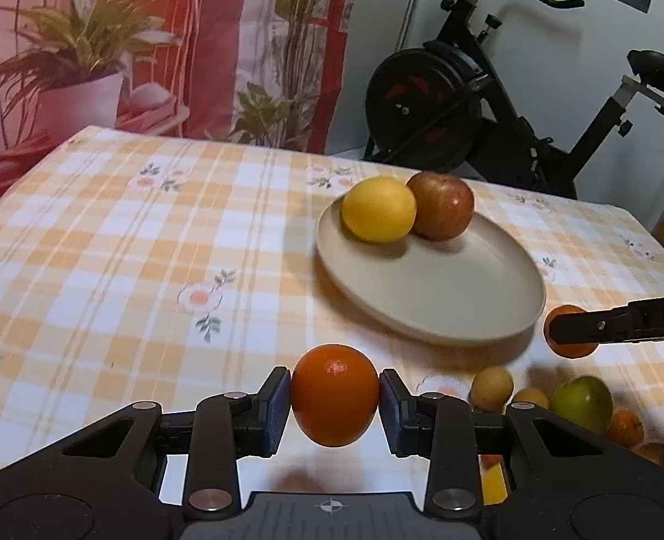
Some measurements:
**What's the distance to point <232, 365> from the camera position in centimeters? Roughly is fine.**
Point <232, 365> is at a depth of 24 cm.

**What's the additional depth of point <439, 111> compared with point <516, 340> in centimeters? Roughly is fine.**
Along the viewing axis, point <439, 111> lies beyond point <516, 340> by 101 cm.

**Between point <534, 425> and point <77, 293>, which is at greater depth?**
Of point <534, 425> and point <77, 293>, the one with the larger depth is point <77, 293>.

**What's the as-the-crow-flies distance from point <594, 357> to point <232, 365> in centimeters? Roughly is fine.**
The direct distance between point <594, 357> and point <232, 365> works out to 29 cm.

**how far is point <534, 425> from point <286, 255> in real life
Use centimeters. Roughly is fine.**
A string stretched from point <286, 255> to point <534, 425> would measure 26 cm.

